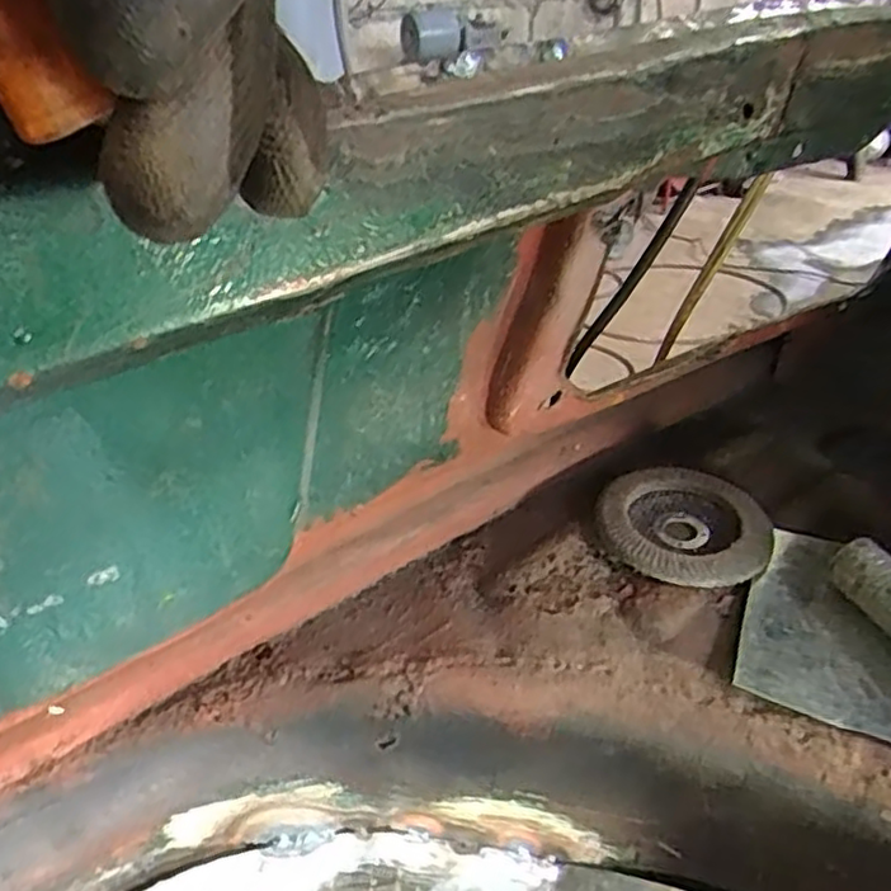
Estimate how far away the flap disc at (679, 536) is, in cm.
41.0
